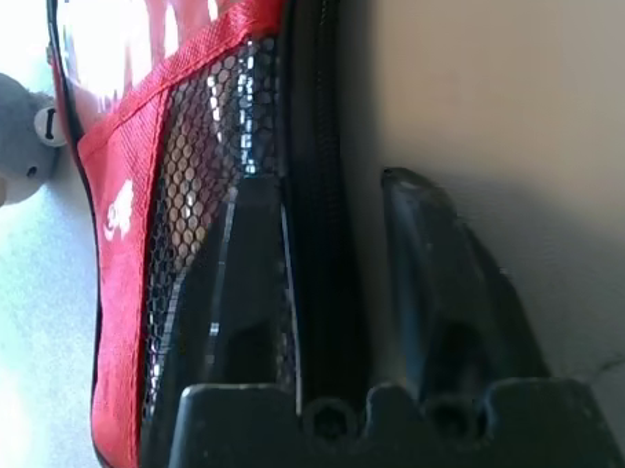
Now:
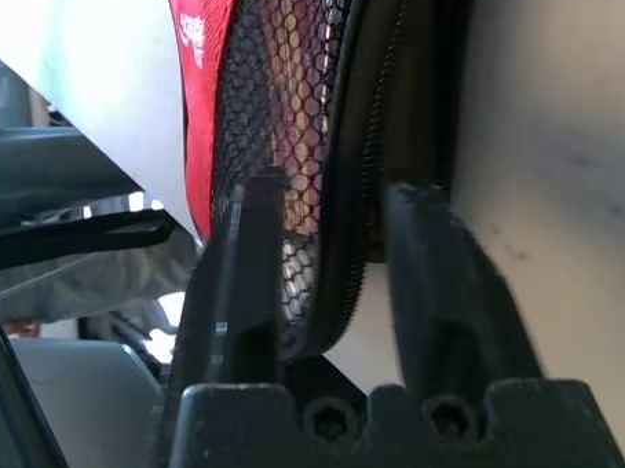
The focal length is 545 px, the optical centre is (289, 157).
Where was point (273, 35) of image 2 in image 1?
moved
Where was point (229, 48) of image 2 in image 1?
moved
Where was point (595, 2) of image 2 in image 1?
out of view
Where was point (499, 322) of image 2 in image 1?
on the gripper
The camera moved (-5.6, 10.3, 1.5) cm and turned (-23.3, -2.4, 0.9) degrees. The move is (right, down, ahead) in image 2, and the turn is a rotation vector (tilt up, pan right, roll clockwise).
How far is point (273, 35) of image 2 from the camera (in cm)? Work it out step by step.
Same point in image 1: it moved, so can't triangulate
Depth: about 13.9 cm
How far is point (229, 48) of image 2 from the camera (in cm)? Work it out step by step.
Same point in image 1: it moved, so can't triangulate
Depth: about 15.5 cm
